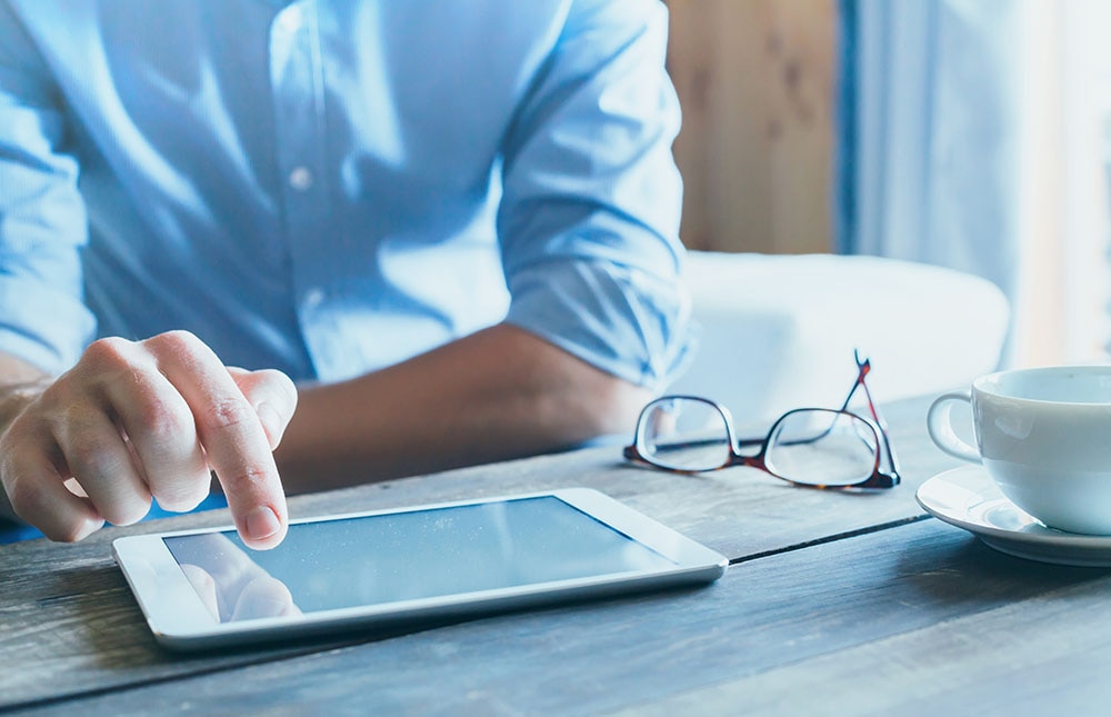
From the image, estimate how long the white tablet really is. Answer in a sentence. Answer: A ruler laid along the white tablet would read about 19.3 cm.
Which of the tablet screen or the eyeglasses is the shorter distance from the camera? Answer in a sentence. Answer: Looking at the tablet screen and the eyeglasses, what sits nearer the lens is the tablet screen.
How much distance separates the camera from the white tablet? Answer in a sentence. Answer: The white tablet appears at a camera distance of 56.6 cm.
